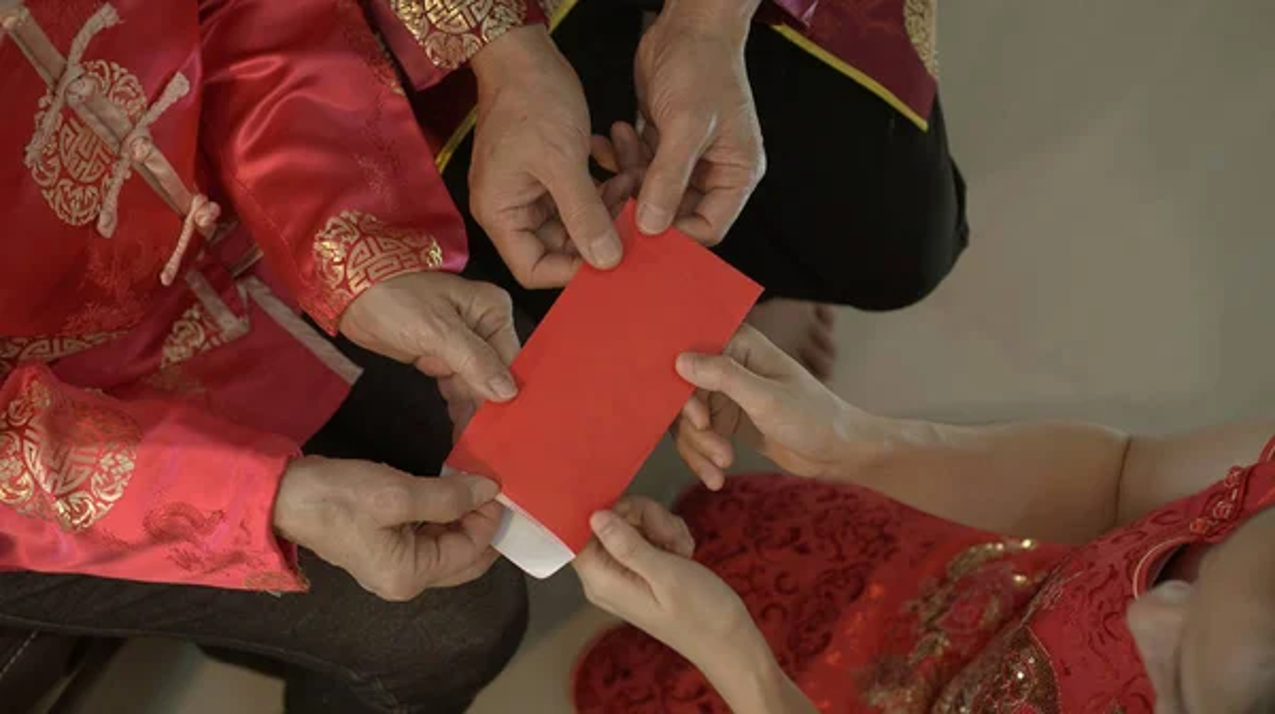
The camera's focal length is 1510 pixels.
To fit around the red envelope at (602, 381), the fingers should spread 3.1 in.
The length of the red envelope at (602, 381) is about 7.1 in.
From the look of it, the red envelope at (602, 381) is 29.6 in from the camera.
